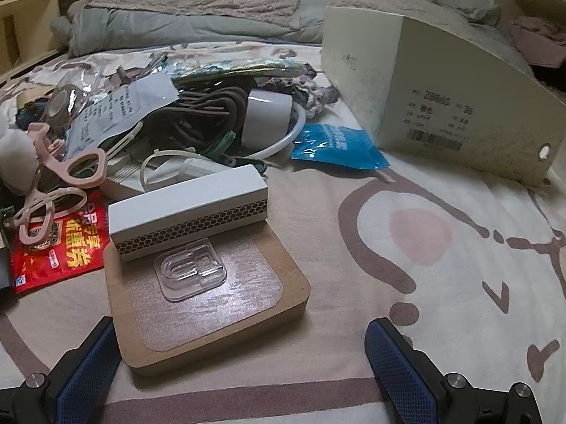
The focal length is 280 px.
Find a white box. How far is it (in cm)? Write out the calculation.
Location: (185, 210)
Edge pixels: (110, 236), (267, 187)
Apparent size = sqrt((267 - 110)**2 + (236 - 187)**2) = 164 px
Physical size ~ 6.2 cm
Distance from the camera = focal length * physical size / apparent size = 280 * 6.2 / 164 = 10.6 cm
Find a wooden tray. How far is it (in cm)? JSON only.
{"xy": [227, 336], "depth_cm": 8.8}
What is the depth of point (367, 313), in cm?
9.8
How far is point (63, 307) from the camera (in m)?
0.10
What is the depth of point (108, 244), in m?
0.11
